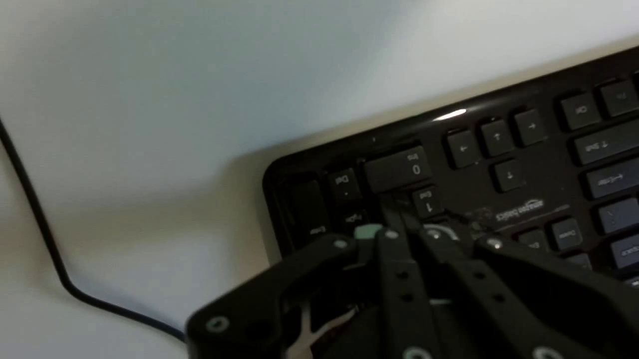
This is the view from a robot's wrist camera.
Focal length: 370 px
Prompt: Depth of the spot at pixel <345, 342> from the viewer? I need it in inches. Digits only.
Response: 3.3

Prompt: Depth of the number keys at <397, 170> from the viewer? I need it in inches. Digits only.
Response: 7.2

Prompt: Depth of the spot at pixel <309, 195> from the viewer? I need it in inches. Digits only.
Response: 7.1

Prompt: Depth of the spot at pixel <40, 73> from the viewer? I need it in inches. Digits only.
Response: 7.2

